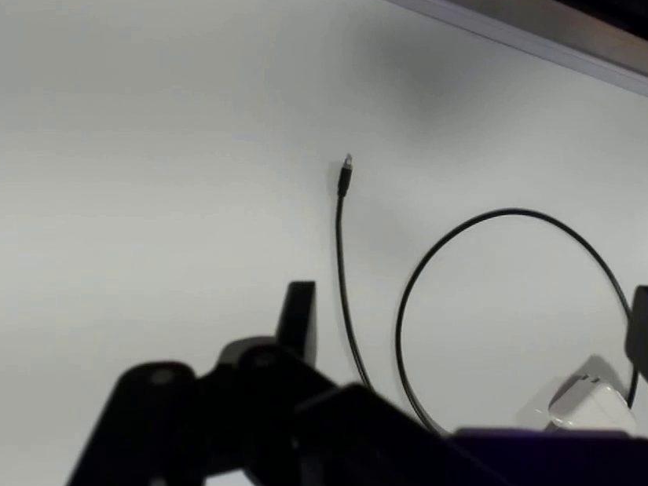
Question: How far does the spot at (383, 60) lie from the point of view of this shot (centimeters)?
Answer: 41.0

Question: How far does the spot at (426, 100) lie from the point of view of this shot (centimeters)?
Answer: 41.2

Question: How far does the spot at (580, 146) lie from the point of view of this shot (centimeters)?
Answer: 42.5

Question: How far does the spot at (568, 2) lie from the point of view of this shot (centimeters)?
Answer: 47.2

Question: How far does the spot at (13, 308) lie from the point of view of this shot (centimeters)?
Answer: 37.4

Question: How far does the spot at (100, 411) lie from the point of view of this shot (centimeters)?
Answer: 37.5

